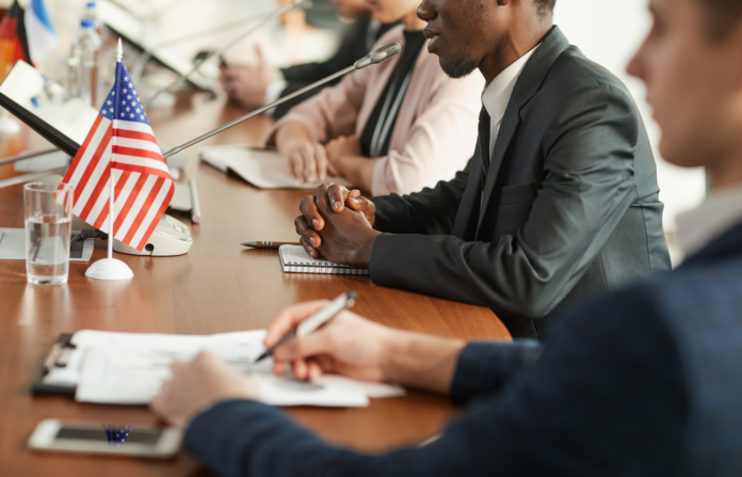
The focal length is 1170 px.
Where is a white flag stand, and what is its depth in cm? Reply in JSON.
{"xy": [111, 263], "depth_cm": 142.9}
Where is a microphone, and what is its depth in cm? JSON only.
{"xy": [358, 64], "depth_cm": 161.8}
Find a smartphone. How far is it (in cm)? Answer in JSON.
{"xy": [105, 439], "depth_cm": 103.3}
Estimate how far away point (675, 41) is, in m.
0.986
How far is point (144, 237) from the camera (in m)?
1.486
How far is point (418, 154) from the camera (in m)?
2.046
